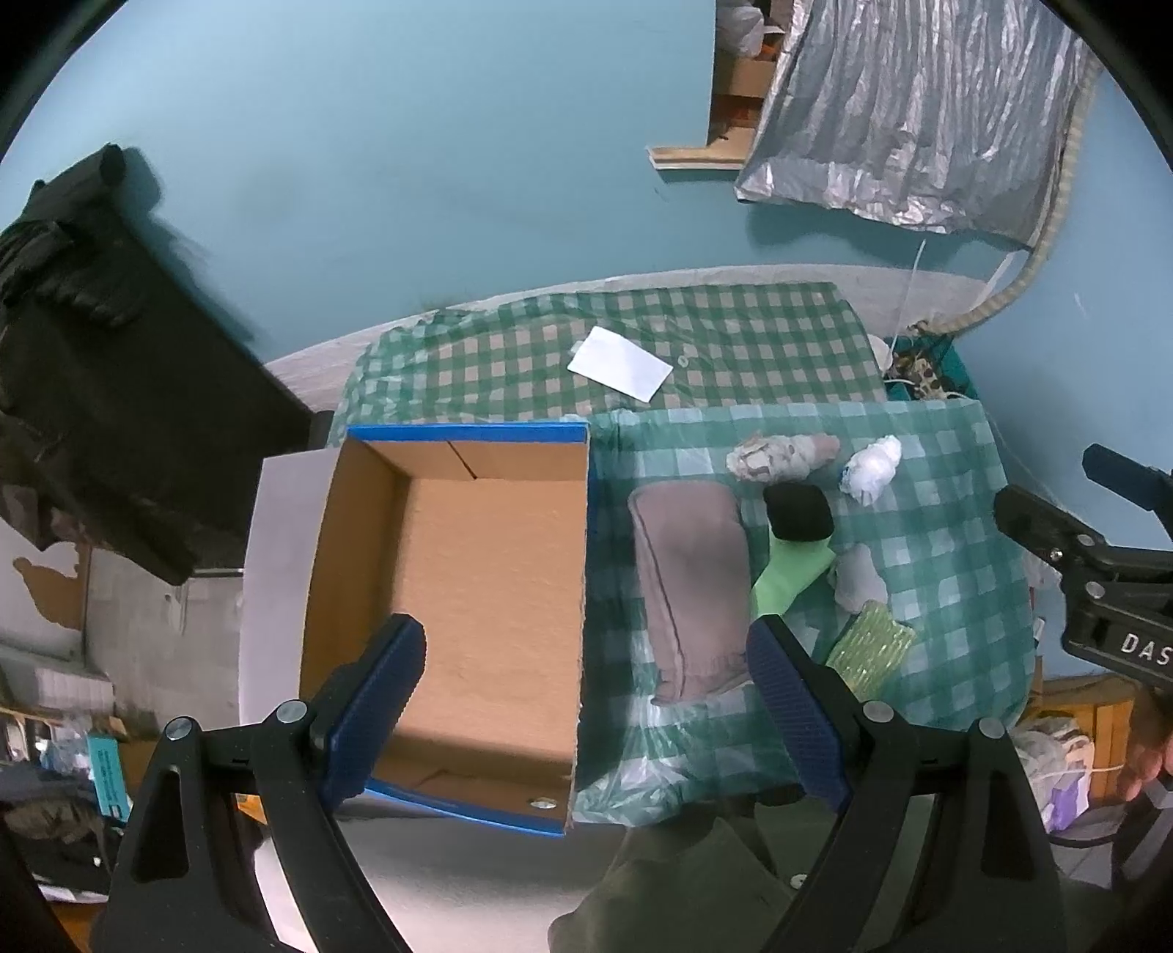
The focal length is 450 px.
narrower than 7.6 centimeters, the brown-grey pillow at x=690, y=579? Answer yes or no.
No.

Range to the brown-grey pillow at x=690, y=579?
It's about 37.4 centimeters away.

